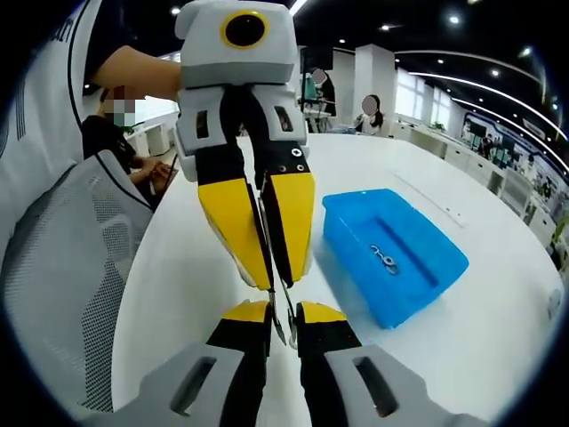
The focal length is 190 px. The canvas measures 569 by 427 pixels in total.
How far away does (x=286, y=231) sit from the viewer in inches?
3.00

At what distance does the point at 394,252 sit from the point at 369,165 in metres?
0.34

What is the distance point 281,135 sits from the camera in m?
0.09

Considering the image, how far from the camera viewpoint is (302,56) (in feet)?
4.81

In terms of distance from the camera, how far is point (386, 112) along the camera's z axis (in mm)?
3404

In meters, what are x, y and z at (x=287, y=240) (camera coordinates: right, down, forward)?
(0.000, 0.009, 0.075)

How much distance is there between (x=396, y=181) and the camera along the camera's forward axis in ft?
1.36

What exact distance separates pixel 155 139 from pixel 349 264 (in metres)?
4.26

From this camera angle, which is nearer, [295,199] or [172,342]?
[295,199]

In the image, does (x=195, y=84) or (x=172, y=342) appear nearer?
(x=195, y=84)

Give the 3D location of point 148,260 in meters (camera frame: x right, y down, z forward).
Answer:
(-0.185, 0.056, 0.196)

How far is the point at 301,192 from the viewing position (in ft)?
0.27

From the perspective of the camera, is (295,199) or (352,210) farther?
(352,210)

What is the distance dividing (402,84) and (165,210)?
5900mm

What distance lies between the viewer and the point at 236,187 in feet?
0.25

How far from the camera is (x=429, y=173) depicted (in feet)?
1.64

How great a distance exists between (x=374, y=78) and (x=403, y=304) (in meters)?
4.53

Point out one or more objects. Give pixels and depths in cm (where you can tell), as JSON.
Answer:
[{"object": "white table", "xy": [178, 266], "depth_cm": 19.5}, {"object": "thin metal tweezers", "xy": [278, 323]}, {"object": "blue container", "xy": [356, 277], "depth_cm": 18.0}]
